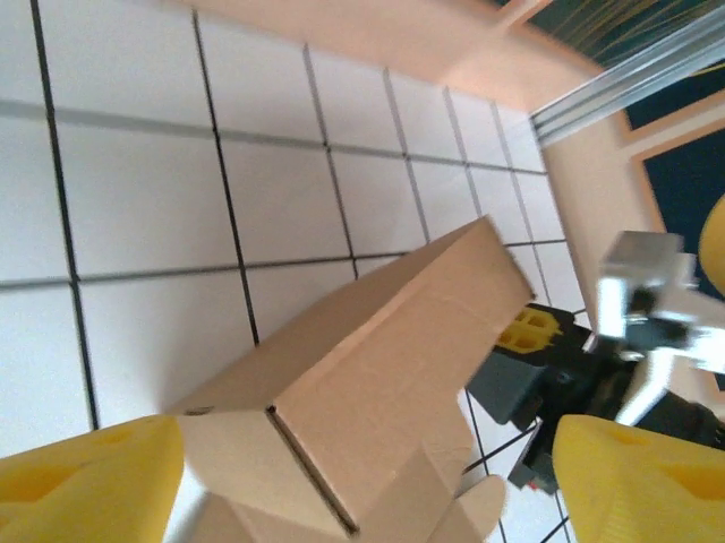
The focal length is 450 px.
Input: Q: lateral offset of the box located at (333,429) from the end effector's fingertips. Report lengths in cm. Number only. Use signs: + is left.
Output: 1.1
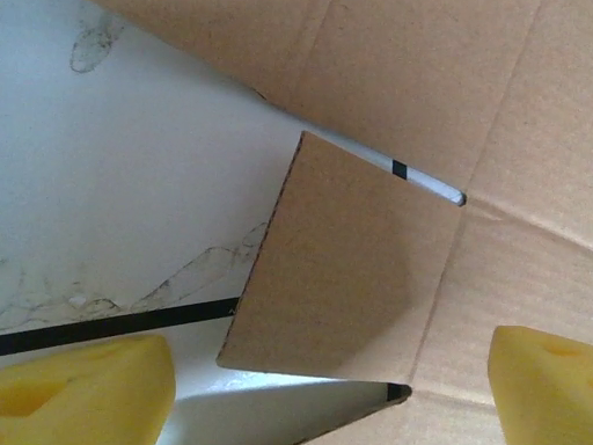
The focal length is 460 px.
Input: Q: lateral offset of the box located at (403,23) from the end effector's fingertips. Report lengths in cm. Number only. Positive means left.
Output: -1.7
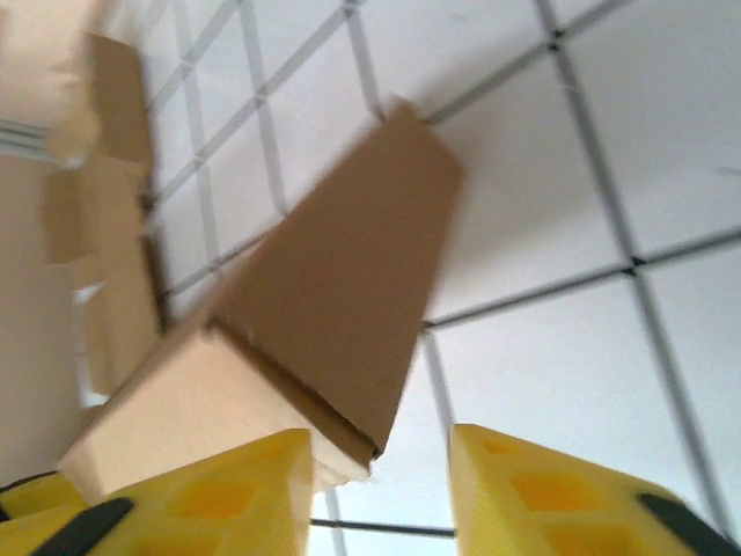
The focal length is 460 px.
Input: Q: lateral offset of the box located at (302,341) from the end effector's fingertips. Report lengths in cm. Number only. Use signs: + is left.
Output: 1.8
